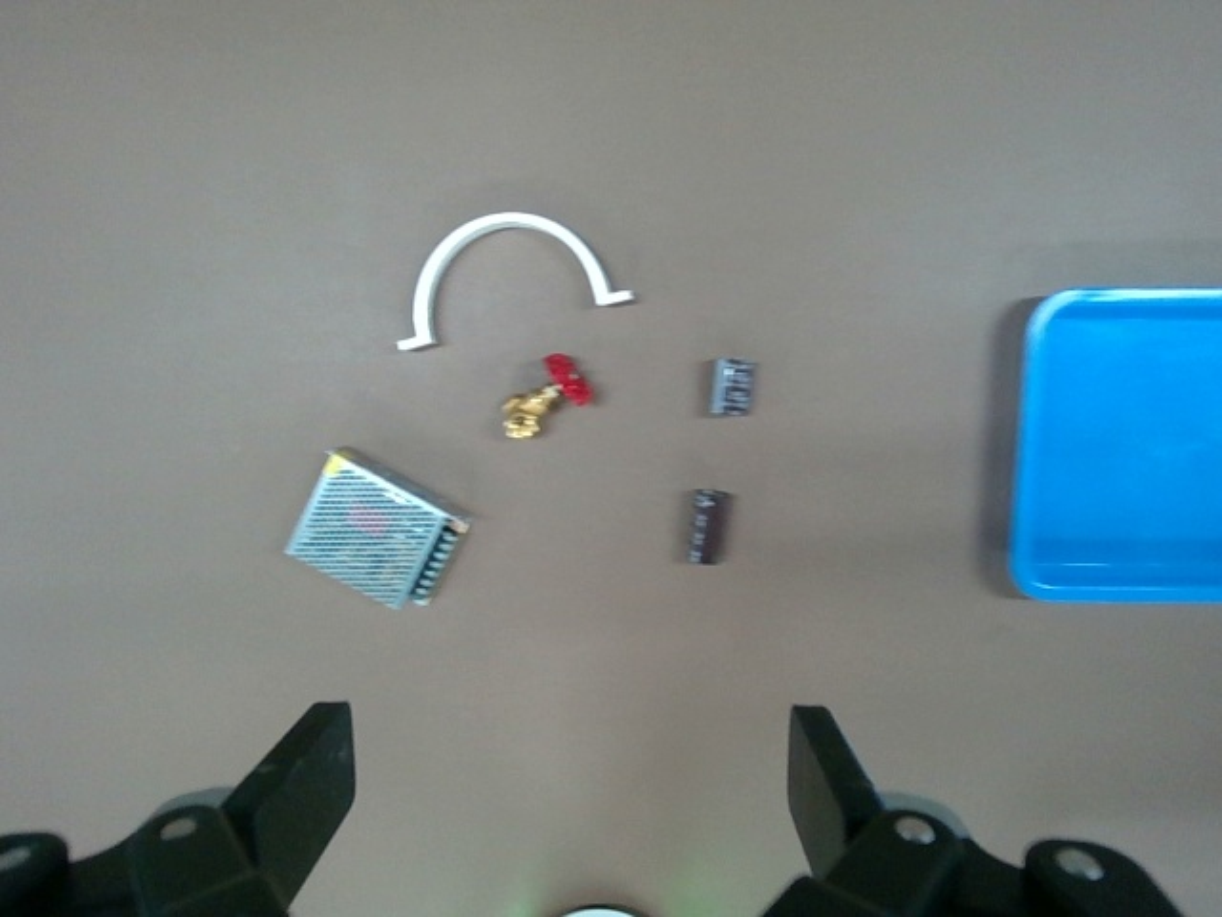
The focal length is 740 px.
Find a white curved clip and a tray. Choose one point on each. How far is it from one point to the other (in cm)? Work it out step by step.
White curved clip: at (499, 220), depth ~ 61.3 cm
Tray: at (1117, 469), depth ~ 64.6 cm
Difference across the image ~ 57.7 cm
Depth difference = 64.6 - 61.3 = 3.3 cm
Straight-line distance = sqrt(difference across the image**2 + depth difference**2) = sqrt(57.7**2 + 3.3**2) = 57.8 cm
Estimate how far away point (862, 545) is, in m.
0.662
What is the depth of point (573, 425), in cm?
65.3
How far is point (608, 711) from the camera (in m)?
0.690
